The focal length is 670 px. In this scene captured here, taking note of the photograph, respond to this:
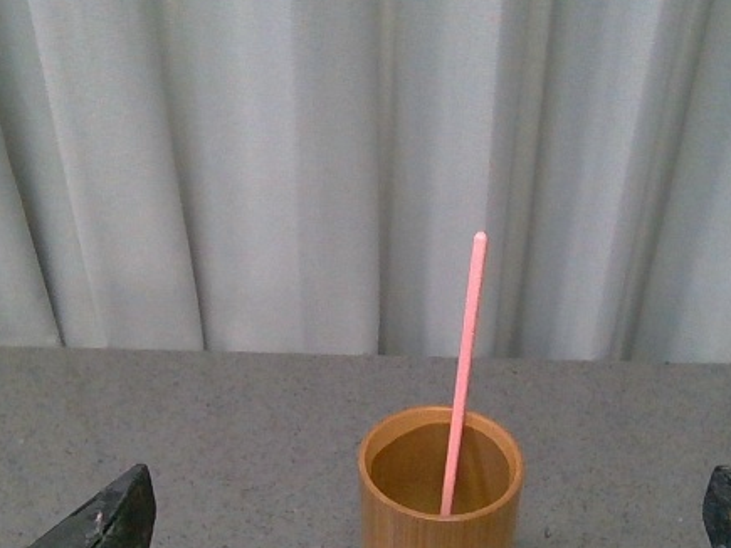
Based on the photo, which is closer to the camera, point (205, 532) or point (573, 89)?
point (205, 532)

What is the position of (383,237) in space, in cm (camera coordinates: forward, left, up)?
(62.5, -1.7, 3.2)

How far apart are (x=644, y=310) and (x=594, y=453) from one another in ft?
0.73

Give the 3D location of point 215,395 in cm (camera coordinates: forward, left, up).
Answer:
(58.1, 13.1, -10.7)

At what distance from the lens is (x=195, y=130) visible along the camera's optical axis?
1.915 feet

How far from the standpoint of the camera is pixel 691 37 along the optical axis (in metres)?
0.55

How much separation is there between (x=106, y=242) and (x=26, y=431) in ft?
0.57

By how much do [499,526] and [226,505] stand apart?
9.20 inches

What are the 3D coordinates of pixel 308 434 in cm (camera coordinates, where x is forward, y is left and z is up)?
(53.5, 4.6, -13.1)

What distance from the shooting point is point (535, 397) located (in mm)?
583

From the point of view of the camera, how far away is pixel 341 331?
636 millimetres

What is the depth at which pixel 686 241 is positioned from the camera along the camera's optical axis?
0.63 meters

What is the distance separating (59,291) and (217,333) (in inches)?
6.13

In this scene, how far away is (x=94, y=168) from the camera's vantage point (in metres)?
0.56

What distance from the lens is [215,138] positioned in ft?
1.91

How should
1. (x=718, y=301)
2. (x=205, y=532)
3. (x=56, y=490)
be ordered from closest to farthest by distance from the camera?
1. (x=205, y=532)
2. (x=56, y=490)
3. (x=718, y=301)

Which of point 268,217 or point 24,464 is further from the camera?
point 268,217

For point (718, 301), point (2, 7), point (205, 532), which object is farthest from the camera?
point (718, 301)

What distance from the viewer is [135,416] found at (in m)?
0.56

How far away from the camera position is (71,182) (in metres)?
0.56

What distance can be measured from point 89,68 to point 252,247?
0.19 meters

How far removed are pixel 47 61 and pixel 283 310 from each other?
278 mm

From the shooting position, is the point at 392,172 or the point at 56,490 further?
the point at 392,172
